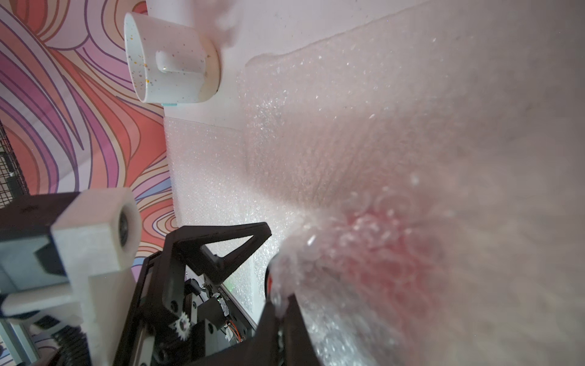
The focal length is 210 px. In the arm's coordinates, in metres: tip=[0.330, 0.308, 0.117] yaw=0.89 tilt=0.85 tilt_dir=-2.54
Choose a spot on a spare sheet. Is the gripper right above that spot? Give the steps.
Spare sheet: pixel (205, 178)
Where the gripper would land: (380, 229)
Gap right in the image ~ -0.345 m
Gap up in the image ~ -0.022 m (as if seen from straight overhead; perspective puts the point's pixel above the landing spot)
Image right, in the arm's axes = (cos(yaw), sin(yaw)) = (cos(0.89), sin(0.89)) = (0.629, 0.777)
Image up, in the arm's axes = (-sin(yaw), cos(yaw)) = (-0.777, 0.629)
Move = gap right * image right + gap up * image up = -0.345 * (0.629, 0.777) + (-0.022) * (-0.777, 0.629) = (-0.200, -0.282) m
Goal = tip + move = (0.330, 0.308) + (-0.200, -0.282) = (0.130, 0.026) m
Distance to move = sqrt((-0.200)**2 + (-0.282)**2) = 0.346 m
Lined up (within 0.02 m)? 0.346 >= 0.02, so no
